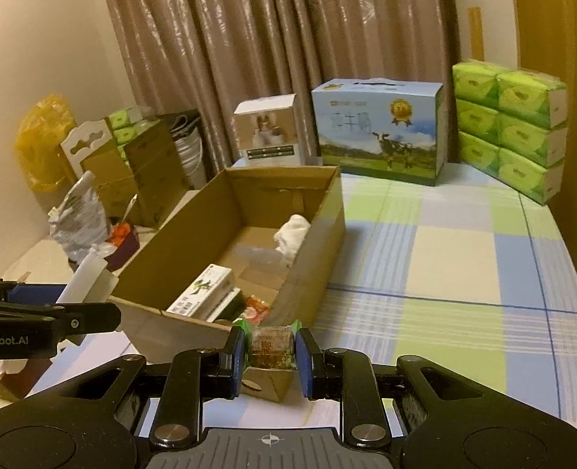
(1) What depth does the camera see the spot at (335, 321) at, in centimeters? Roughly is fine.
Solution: 44cm
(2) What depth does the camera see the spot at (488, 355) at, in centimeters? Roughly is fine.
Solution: 34cm
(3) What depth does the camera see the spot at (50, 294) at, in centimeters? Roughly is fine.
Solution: 20cm
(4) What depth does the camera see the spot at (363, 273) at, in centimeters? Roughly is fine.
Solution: 50cm
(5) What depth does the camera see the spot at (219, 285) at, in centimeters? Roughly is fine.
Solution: 45cm
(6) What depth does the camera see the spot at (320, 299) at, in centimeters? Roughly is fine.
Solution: 47cm
